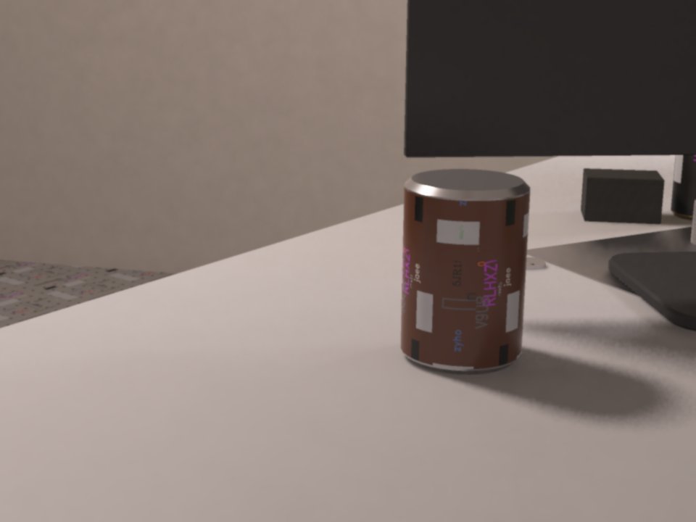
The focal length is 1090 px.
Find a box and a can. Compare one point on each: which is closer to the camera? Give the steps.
Box: pixel (622, 196), depth ≈ 101.0 cm
Can: pixel (464, 270), depth ≈ 62.0 cm
Compare the depths: 62.0 < 101.0
Closer to the camera: can
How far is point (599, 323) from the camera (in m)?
0.734
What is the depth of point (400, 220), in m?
1.018
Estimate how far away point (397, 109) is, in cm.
356.4
